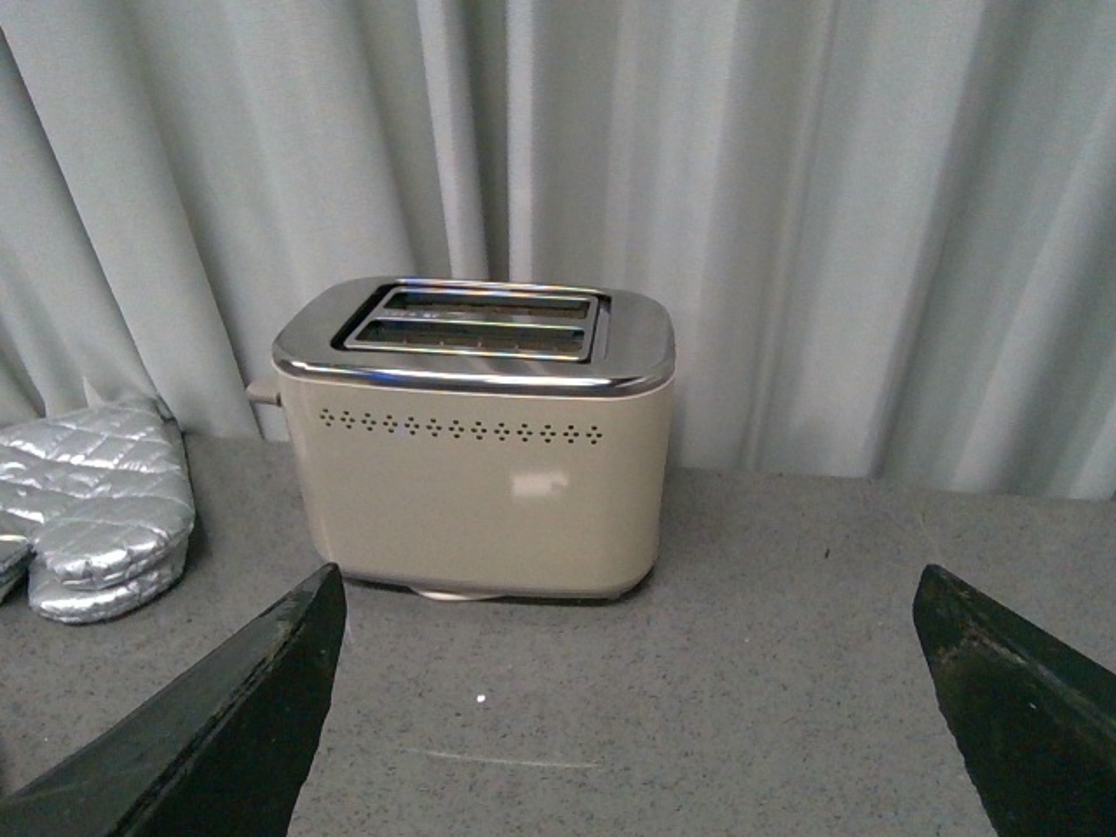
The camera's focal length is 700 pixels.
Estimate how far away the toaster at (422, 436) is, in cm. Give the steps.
Physical size ≈ 23.4 cm
Endpoints: (289, 429), (667, 451)
Size in the image = √((667 - 289)² + (451 - 429)²) = 379 px
Depth = focal length × physical size / size in the image = 700 × 23.4 / 379 = 43.2 cm
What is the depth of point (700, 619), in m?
0.473
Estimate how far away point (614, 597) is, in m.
0.489
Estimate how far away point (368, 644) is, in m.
0.454
